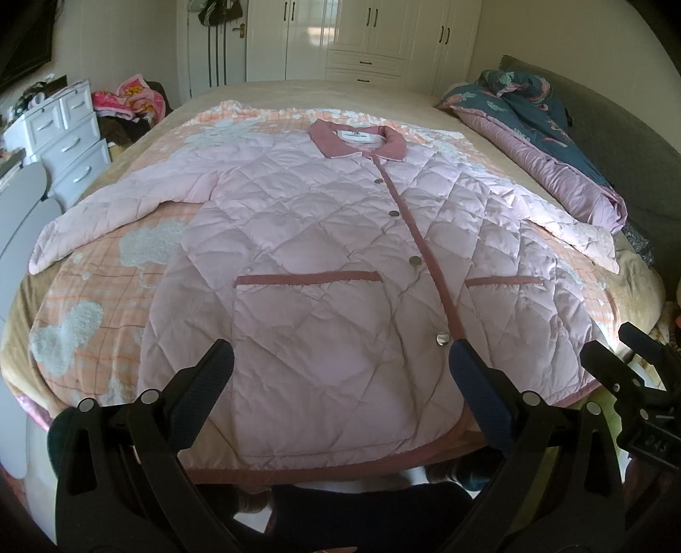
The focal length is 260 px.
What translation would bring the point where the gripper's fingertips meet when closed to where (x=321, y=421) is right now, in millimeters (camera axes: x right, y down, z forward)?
(-15, 79, 45)

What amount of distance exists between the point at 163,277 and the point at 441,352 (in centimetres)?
29.2

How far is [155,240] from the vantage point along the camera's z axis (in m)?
0.310

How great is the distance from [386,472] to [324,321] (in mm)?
145

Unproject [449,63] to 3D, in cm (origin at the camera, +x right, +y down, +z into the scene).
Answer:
(119.0, -227.5, 200.2)

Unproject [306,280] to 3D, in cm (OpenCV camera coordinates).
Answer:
(-3.3, 0.9, 25.2)

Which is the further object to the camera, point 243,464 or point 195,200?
point 195,200

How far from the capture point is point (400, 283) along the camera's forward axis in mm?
267

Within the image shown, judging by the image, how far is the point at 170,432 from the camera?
5.2cm

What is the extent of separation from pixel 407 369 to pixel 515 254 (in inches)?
10.09

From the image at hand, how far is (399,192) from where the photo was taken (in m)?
0.417

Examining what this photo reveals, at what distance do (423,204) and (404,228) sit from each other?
0.289ft

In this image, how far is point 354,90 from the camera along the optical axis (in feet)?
4.018

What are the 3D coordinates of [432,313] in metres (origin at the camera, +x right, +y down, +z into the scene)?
(0.091, 0.042, 0.248)

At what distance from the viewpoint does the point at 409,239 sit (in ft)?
1.068

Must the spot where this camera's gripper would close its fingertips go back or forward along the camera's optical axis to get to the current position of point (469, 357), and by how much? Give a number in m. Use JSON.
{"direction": "back", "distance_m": 0.042}

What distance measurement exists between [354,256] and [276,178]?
0.206 meters

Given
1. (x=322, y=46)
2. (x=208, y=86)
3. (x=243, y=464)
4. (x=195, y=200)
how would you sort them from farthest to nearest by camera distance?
1. (x=208, y=86)
2. (x=322, y=46)
3. (x=195, y=200)
4. (x=243, y=464)

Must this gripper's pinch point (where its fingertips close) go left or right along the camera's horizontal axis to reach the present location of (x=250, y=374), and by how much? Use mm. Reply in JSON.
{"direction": "left", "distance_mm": 72}

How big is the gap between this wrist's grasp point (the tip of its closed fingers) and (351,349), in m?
0.088

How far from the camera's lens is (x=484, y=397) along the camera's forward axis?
0.232ft

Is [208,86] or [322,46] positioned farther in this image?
[208,86]

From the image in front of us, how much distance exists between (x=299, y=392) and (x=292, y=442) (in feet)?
0.136

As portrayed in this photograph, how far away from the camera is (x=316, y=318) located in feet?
0.739

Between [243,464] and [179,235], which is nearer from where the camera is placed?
[243,464]

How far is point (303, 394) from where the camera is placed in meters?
0.186

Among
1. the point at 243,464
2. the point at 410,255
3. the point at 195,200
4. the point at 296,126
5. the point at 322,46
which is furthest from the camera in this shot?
the point at 322,46
